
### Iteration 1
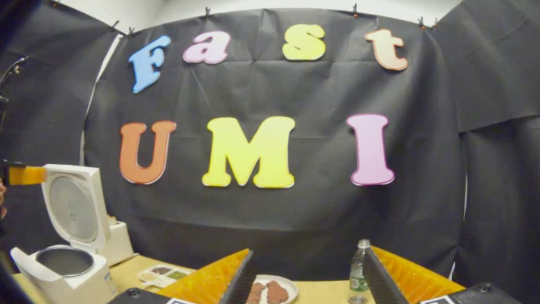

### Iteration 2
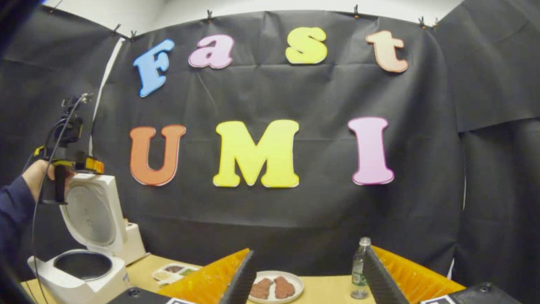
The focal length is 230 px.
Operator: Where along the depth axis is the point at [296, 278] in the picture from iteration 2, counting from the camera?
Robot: 608 millimetres or so.
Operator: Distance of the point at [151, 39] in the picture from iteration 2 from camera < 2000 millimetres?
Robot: Yes.
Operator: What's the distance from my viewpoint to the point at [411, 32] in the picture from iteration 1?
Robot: About 822 millimetres from the camera.
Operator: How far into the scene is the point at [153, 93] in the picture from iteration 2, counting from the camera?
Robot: 969 millimetres or so.
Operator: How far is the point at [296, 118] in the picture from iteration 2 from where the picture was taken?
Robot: It's 885 millimetres away.
